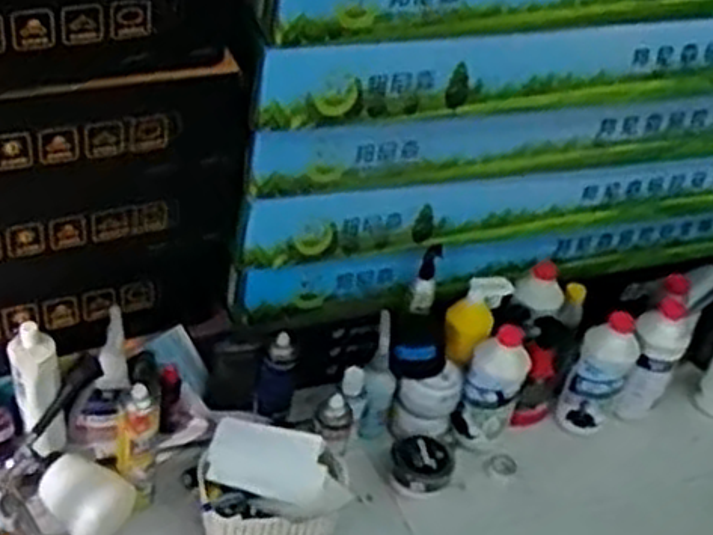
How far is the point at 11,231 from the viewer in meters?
1.55

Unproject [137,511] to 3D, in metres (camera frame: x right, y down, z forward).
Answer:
(-0.356, 0.398, 1.707)

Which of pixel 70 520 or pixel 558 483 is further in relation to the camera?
pixel 558 483

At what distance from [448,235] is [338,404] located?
1.166 feet

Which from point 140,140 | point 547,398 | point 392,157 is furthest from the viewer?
point 547,398

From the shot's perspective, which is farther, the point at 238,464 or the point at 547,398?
the point at 547,398

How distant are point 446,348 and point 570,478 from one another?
317 millimetres

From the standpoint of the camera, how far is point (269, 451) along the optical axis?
1676 millimetres

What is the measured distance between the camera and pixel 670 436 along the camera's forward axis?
2046mm

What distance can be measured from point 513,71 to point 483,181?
0.20 metres

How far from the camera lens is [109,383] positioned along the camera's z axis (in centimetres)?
173.6

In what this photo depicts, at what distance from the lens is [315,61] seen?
159.3 cm

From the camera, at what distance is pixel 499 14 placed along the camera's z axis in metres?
1.66

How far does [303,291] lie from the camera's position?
1.85 m

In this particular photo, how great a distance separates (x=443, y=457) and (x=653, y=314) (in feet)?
1.51

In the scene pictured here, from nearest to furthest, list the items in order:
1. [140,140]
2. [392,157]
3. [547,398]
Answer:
[140,140]
[392,157]
[547,398]

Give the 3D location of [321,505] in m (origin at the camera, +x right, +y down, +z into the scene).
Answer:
(-0.054, 0.368, 1.646)

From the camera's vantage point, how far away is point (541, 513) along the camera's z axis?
73.49 inches

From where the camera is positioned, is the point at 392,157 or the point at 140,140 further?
the point at 392,157

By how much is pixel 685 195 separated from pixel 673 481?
1.709 ft

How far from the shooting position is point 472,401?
189.1 cm

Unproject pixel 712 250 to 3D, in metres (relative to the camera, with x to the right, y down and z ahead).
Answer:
(0.687, -0.030, 2.187)

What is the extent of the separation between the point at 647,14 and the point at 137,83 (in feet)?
2.65
